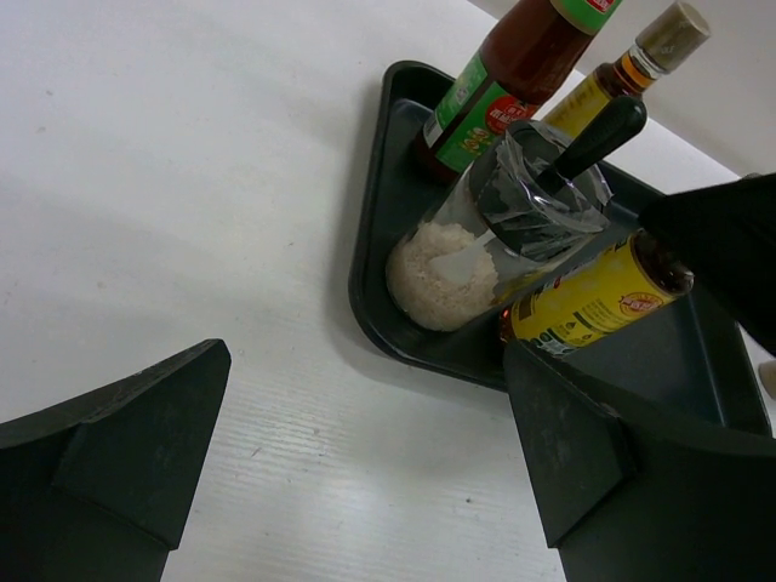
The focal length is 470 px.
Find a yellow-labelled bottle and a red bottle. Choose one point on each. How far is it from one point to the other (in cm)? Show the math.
Yellow-labelled bottle: at (637, 275), depth ≈ 21.7 cm
Red bottle: at (526, 57), depth ≈ 25.5 cm
Gap in the image plane ≈ 12.6 cm
Depth gap = 25.5 - 21.7 = 3.8 cm
Distance = √(gap in the image plane² + depth gap²) = √(12.6² + 3.8²) = 13.2 cm
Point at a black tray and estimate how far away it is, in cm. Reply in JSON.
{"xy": [683, 358], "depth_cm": 37.7}
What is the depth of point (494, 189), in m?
0.196
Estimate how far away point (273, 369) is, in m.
0.224
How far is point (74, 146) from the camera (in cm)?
22.8
